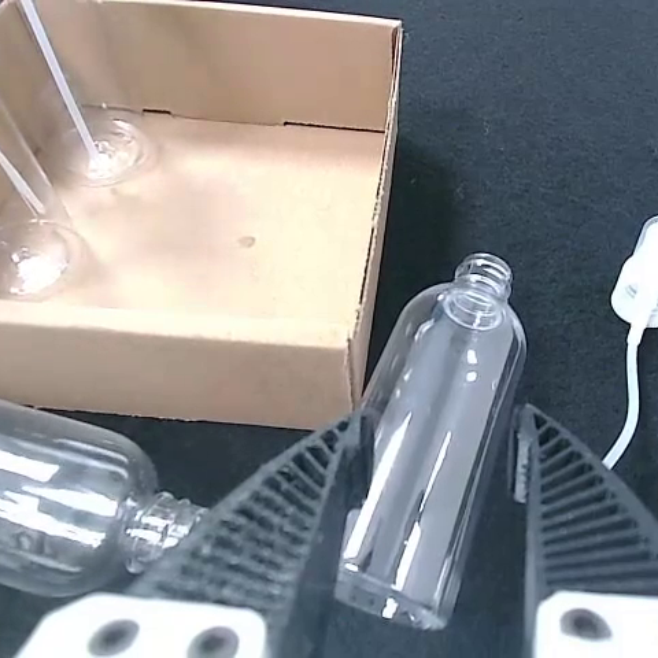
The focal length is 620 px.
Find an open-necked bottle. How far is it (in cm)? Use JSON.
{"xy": [440, 411], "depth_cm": 16.7}
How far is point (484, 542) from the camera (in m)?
0.180
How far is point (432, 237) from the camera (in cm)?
24.8
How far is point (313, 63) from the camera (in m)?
0.248
